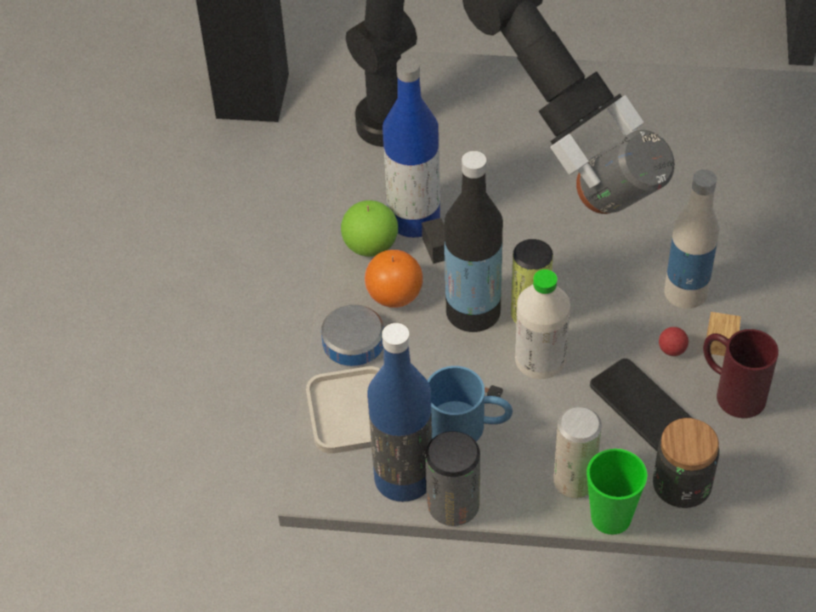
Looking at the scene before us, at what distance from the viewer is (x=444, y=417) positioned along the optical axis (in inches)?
81.17

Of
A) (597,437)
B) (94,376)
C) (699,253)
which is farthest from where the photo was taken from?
(94,376)

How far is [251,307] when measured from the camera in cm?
327.3

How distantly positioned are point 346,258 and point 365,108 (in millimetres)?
268

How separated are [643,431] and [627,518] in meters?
0.154

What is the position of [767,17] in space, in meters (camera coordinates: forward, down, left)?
(3.759, -0.663, -0.825)

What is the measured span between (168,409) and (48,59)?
1044 millimetres

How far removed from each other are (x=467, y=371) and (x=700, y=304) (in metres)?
0.370

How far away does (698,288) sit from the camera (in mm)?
2215

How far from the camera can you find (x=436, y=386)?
6.940ft

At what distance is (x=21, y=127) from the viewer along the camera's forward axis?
3607 millimetres

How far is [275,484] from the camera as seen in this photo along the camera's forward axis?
301.2 centimetres

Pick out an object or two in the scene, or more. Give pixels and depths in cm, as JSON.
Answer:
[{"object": "tray", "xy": [341, 409], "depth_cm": 215.6}, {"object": "can", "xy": [353, 335], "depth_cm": 219.1}]

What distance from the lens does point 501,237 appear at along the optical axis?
6.932 feet

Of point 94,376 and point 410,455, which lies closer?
point 410,455

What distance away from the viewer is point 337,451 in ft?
6.938

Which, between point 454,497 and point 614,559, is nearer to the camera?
point 454,497

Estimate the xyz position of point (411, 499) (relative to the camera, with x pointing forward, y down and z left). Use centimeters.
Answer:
(206.5, 24.4, -0.5)
